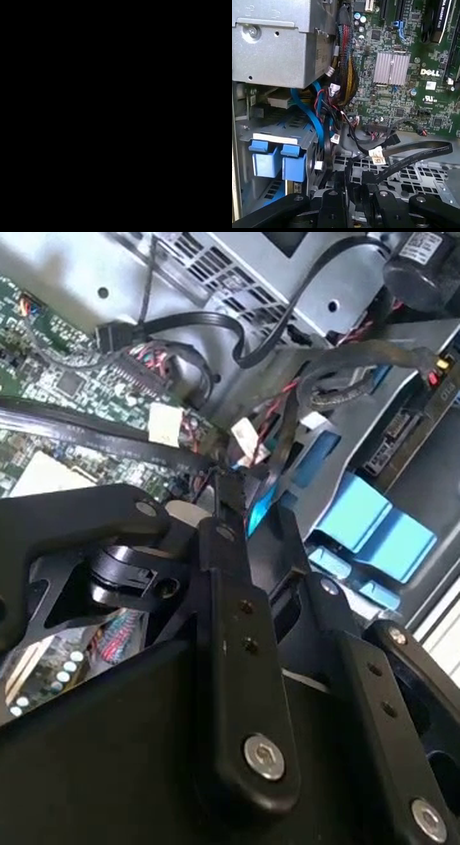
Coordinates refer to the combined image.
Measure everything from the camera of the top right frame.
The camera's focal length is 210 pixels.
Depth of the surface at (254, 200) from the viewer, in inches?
approx. 10.2 inches
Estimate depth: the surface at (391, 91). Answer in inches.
approx. 12.2 inches
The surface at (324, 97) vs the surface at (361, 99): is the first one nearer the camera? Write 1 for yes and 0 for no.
1
